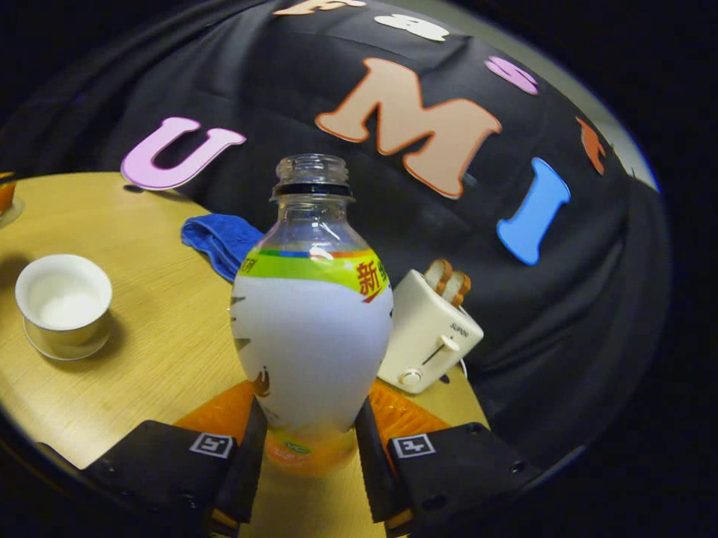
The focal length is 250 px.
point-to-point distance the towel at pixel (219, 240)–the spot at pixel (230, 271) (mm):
71
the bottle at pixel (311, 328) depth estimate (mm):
69
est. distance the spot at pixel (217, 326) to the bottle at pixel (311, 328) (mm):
217
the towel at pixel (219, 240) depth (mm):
356
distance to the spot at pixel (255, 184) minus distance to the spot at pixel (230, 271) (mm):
158
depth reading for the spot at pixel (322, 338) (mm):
70
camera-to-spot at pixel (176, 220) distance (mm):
387
